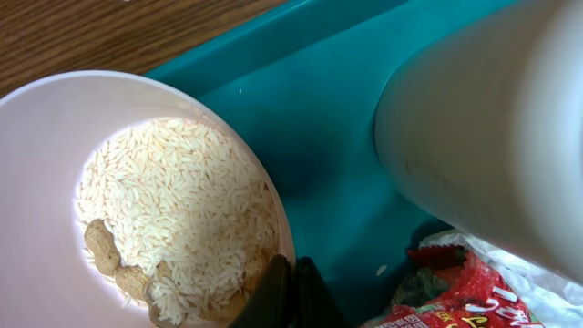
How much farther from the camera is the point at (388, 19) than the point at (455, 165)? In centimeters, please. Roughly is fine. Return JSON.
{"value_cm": 6}
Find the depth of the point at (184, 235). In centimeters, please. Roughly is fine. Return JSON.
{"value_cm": 13}
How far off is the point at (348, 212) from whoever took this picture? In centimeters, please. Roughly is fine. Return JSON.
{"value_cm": 13}
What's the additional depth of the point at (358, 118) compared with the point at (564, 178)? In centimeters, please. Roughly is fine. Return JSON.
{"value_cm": 8}
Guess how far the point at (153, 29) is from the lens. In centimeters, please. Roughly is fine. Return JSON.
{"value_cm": 14}
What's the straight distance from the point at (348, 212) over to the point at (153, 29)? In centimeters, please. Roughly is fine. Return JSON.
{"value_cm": 12}
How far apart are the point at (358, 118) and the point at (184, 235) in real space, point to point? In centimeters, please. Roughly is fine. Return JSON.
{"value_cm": 9}
